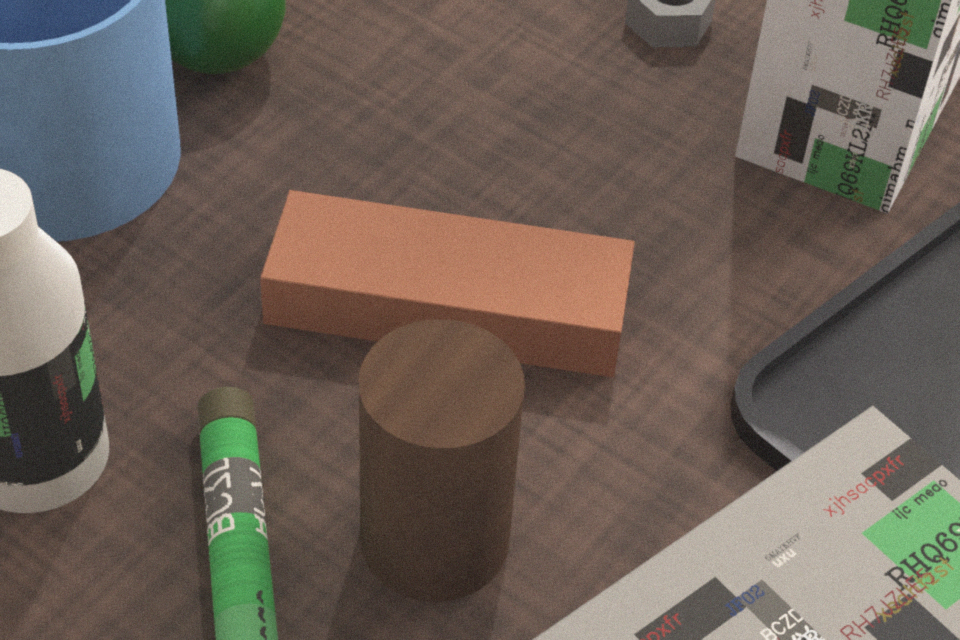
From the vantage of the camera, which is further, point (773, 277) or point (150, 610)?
point (773, 277)

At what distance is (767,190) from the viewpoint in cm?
70.5

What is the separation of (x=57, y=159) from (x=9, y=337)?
127 millimetres

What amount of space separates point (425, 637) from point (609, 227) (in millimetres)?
191

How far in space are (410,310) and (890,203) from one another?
195mm

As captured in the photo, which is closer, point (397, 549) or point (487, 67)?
point (397, 549)

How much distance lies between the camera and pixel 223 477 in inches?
22.92

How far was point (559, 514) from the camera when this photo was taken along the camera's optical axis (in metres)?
0.60

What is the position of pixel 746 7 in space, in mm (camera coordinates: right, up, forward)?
(113, 132, 777)

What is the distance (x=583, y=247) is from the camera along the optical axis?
2.120 feet

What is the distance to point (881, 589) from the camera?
50.7cm

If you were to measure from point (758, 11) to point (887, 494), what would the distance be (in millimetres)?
306

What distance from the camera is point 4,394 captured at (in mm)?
546

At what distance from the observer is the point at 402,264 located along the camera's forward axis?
637mm

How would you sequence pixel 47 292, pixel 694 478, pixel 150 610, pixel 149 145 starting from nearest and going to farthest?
pixel 47 292 < pixel 150 610 < pixel 694 478 < pixel 149 145

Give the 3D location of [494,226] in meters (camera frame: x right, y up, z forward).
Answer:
(0.005, 0.033, 0.651)

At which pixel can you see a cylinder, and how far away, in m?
[438,457], 0.520 m

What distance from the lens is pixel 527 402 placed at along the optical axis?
63.1cm
